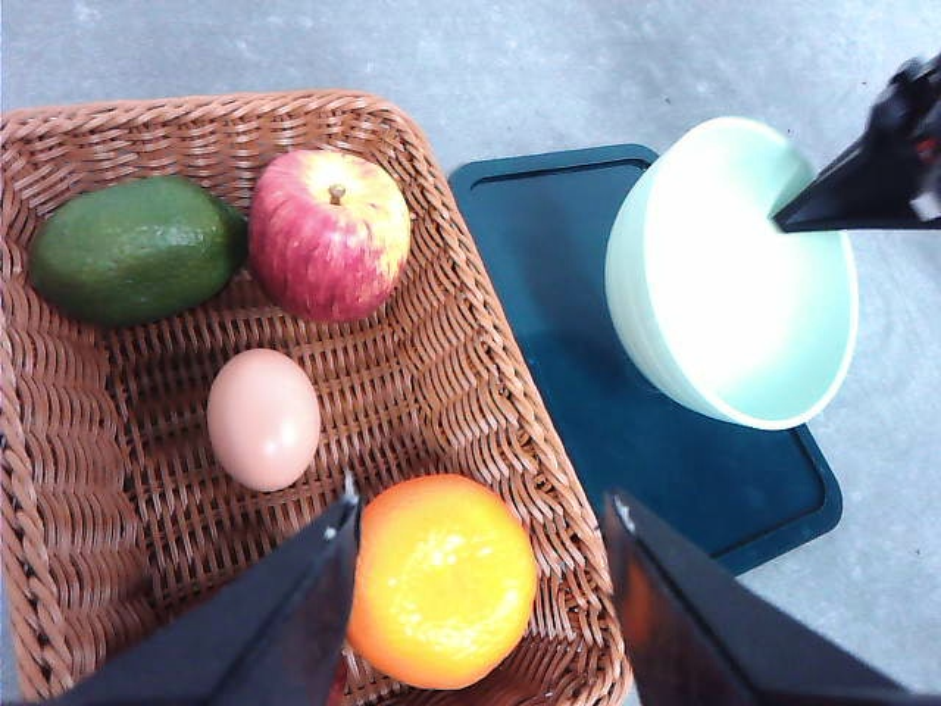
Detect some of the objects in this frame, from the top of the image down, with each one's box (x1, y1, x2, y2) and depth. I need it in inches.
- brown wicker basket: [0, 91, 629, 705]; 10.2 in
- dark blue tray: [450, 146, 841, 572]; 16.2 in
- red apple: [248, 150, 410, 322]; 10.7 in
- green avocado: [29, 176, 247, 327]; 10.5 in
- brown egg: [207, 349, 321, 491]; 10.4 in
- orange fruit: [348, 475, 537, 690]; 9.5 in

